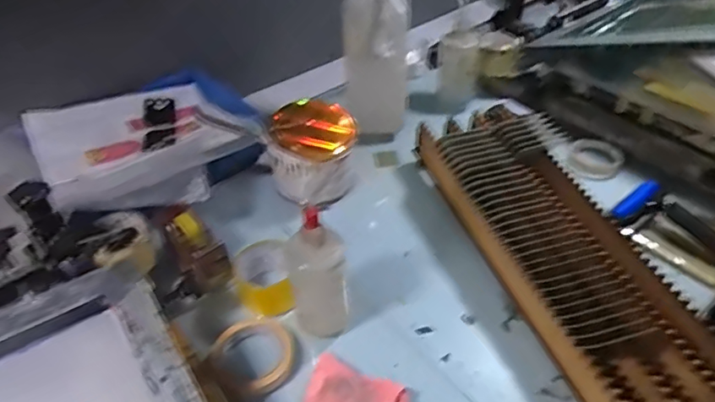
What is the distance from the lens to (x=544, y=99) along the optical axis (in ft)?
3.611

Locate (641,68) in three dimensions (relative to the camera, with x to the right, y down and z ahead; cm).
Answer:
(53.9, -25.1, 104.3)

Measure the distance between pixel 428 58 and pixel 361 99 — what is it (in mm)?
278

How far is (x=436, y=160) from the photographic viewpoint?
887mm

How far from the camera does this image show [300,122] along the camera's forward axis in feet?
2.965

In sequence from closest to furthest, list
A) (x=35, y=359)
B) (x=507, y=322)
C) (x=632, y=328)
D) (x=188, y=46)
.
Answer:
1. (x=35, y=359)
2. (x=632, y=328)
3. (x=507, y=322)
4. (x=188, y=46)

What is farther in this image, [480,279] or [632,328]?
[480,279]

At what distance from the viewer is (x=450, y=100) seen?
3.780ft

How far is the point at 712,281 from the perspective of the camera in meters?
0.761

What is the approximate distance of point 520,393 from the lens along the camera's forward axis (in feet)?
2.182

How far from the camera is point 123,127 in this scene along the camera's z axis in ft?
3.225

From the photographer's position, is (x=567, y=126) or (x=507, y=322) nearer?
(x=507, y=322)

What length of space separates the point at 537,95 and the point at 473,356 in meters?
0.603

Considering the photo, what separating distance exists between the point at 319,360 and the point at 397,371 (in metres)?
0.099

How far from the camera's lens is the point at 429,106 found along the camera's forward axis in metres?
1.160

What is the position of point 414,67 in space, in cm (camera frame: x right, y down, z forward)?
(12.9, -30.4, 124.5)

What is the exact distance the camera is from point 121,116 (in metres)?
0.994

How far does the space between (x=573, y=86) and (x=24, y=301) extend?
37.24 inches

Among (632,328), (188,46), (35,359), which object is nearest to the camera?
(35,359)

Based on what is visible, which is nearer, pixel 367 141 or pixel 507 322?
pixel 507 322

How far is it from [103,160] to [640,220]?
852 millimetres

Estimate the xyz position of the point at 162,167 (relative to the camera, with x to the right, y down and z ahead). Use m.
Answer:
(-0.301, -0.052, 0.849)

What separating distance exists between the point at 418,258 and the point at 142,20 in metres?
0.581
